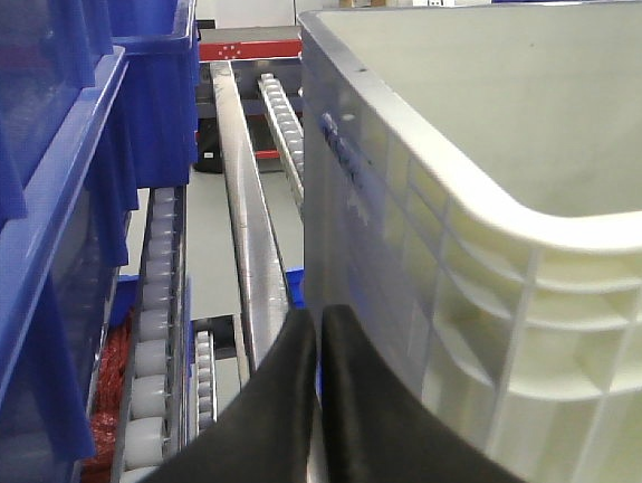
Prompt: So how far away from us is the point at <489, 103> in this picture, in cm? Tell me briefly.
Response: About 40.6 centimeters.

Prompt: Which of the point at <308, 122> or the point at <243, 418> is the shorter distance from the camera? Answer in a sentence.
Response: The point at <243, 418> is the nearer one.

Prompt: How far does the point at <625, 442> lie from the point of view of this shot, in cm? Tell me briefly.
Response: 19.0 centimeters or so.

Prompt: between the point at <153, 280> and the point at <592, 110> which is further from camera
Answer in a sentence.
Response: The point at <153, 280> sits farther back.

